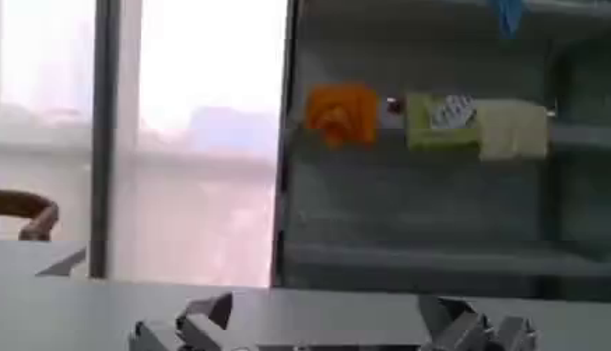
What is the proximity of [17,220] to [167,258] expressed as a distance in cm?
57.8

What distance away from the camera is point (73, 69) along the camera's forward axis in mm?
1763

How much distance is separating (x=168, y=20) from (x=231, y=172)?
2.042 ft

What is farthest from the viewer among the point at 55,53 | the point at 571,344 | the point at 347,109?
the point at 55,53

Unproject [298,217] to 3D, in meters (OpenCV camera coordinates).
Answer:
(-0.025, 0.144, 1.567)

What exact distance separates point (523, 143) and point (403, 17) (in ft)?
1.706

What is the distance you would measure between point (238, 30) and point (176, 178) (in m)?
0.609

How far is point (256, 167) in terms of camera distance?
1775 millimetres

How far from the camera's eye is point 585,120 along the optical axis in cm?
146.0

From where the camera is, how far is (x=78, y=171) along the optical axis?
1.782 meters

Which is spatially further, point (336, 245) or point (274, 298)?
point (336, 245)

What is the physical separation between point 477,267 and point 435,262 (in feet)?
0.385

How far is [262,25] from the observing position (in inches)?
68.59

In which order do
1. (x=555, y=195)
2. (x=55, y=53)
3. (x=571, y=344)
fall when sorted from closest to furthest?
(x=571, y=344) < (x=555, y=195) < (x=55, y=53)

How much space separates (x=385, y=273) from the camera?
154.5 centimetres

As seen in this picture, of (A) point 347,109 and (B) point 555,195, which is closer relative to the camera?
(A) point 347,109

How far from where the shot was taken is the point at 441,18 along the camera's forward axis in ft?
4.536

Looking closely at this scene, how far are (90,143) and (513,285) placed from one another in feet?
5.395

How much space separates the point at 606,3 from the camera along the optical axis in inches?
49.79

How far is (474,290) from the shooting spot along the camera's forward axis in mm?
1580

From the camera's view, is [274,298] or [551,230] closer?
[274,298]

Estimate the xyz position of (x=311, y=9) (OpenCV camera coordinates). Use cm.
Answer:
(1.6, -50.5, 141.9)

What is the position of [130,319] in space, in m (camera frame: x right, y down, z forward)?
(-0.201, 0.165, 0.519)
